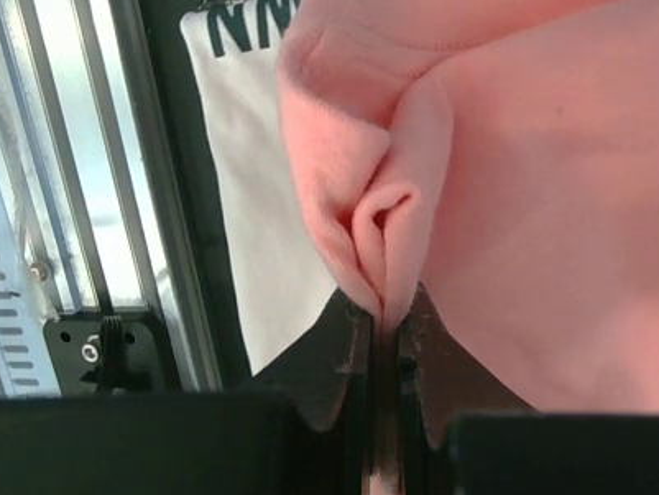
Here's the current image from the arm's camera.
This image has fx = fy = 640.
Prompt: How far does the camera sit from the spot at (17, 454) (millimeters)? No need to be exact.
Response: About 35 mm.

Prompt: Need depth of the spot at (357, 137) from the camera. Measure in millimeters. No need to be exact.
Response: About 126 mm.

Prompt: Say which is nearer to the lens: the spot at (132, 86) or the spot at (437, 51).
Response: The spot at (437, 51).

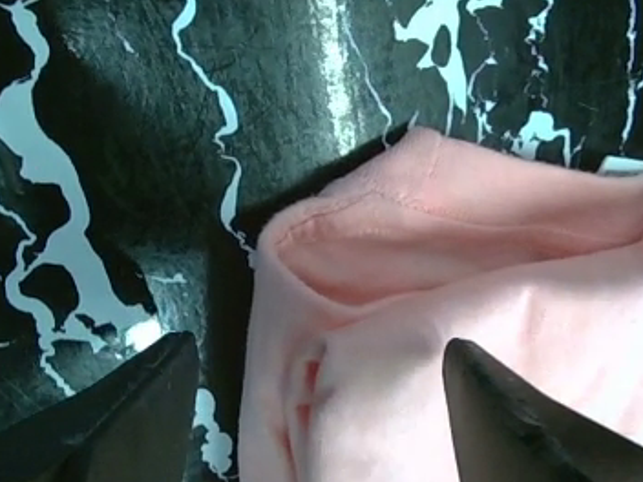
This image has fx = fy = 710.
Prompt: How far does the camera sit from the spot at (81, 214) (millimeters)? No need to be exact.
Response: About 143 mm.

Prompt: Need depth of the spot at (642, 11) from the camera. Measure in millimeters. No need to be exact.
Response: About 210 mm.

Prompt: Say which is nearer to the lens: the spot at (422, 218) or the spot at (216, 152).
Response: The spot at (216, 152).

